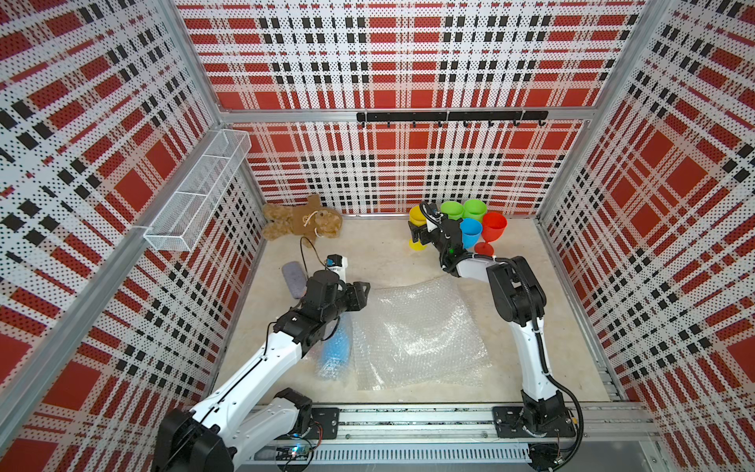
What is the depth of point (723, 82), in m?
0.582
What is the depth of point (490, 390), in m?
0.812
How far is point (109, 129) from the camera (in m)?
0.578
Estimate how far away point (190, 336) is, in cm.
80.5
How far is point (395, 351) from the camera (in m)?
0.836
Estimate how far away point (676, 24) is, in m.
0.680
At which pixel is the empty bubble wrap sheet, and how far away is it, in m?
(424, 334), 0.869 m
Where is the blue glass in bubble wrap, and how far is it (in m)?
(335, 353), 0.787 m
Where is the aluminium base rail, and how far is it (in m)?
(350, 433), 0.743 m
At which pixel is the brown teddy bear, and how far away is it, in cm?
(310, 221), 111.4 cm
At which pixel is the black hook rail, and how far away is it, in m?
(465, 116), 0.900 m
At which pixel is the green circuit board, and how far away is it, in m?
(297, 451), 0.709 m
